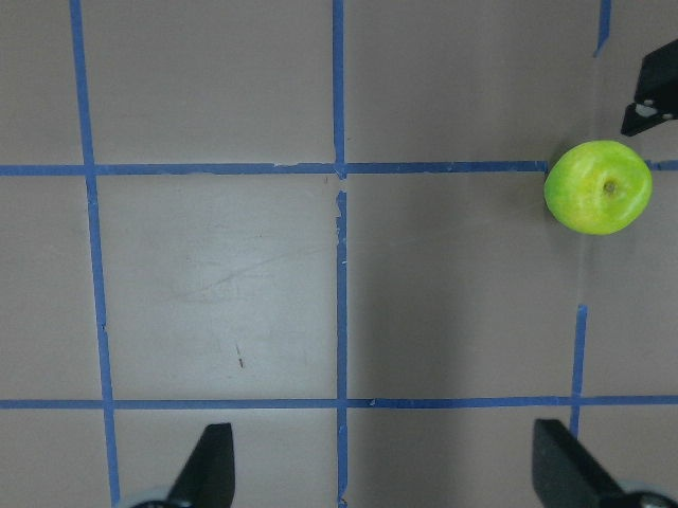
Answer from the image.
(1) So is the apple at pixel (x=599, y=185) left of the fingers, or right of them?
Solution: My answer: right.
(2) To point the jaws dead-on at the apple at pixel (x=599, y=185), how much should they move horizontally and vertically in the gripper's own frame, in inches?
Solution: You'd move 7.7 in to the right and 3.4 in up.
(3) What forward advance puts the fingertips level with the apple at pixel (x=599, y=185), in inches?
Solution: 10.0 in ahead.
